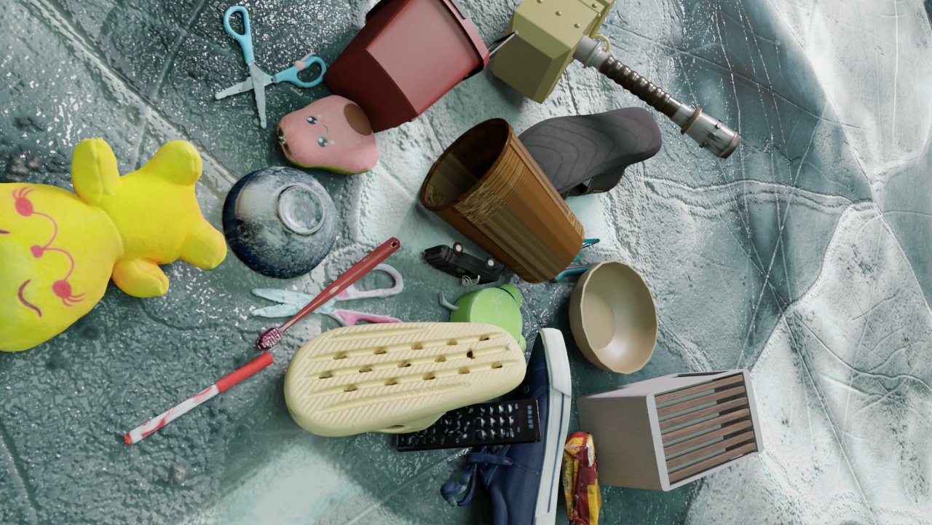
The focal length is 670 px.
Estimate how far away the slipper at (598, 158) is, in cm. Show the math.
Opposite edges: (527, 151), (660, 132)
True size across the line of sight ≈ 18.5 cm
Size in pixels = √((660 - 527)² + (151 - 132)²) = 134 px
Depth = focal length · true size / size in pixels = 670 · 18.5 / 134 = 92.5 cm
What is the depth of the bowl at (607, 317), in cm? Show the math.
Opposite edges: (612, 260), (612, 372)
True size across the line of sight ≈ 15.1 cm
Size in pixels = 372 - 260 = 112 px
Depth = focal length · true size / size in pixels = 670 · 15.1 / 112 = 90.3 cm
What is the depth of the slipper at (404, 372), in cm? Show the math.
Opposite edges: (284, 381), (526, 369)
True size across the line of sight ≈ 24.9 cm
Size in pixels = √((526 - 284)² + (381 - 369)²) = 242 px
Depth = focal length · true size / size in pixels = 670 · 24.9 / 242 = 68.9 cm
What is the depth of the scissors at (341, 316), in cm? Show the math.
Opposite edges: (252, 294), (403, 282)
True size across the line of sight ≈ 15.7 cm
Size in pixels = √((403 - 252)² + (294 - 282)²) = 151 px
Depth = focal length · true size / size in pixels = 670 · 15.7 / 151 = 69.7 cm
